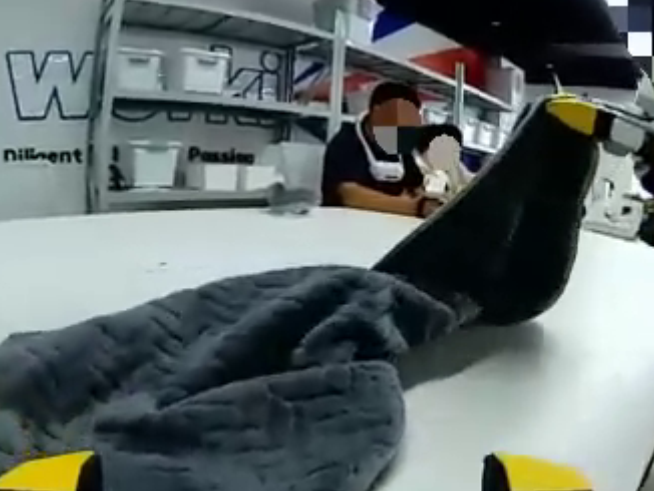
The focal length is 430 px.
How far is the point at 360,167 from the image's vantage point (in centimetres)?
168.0

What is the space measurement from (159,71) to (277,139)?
130.7 centimetres

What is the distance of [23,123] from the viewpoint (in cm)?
201.6

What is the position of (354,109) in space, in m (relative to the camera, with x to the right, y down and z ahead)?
(0.233, -1.147, 3.439)

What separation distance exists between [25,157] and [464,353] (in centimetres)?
267.3

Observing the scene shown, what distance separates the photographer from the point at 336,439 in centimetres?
20.6

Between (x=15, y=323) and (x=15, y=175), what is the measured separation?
93.86 inches

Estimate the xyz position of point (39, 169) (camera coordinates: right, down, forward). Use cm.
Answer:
(-175.9, -49.4, 214.4)

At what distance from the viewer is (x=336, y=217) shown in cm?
124.0

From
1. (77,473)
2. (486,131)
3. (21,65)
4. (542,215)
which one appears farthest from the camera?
(486,131)

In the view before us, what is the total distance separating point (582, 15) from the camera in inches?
135.79

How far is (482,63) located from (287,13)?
2.98 metres

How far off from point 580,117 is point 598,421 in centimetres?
25.1

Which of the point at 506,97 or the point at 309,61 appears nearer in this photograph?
the point at 309,61

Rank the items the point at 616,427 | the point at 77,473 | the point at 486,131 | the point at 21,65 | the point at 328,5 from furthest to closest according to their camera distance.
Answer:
1. the point at 486,131
2. the point at 328,5
3. the point at 21,65
4. the point at 616,427
5. the point at 77,473

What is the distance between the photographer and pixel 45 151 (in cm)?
215.3

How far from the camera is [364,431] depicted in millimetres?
213

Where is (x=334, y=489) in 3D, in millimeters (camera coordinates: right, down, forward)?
(4, 113, 173)

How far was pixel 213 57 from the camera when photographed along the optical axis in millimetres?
2109

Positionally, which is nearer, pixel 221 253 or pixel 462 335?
pixel 462 335

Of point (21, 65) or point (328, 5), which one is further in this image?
point (328, 5)

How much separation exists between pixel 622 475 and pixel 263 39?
10.346 ft

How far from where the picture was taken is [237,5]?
280.0cm
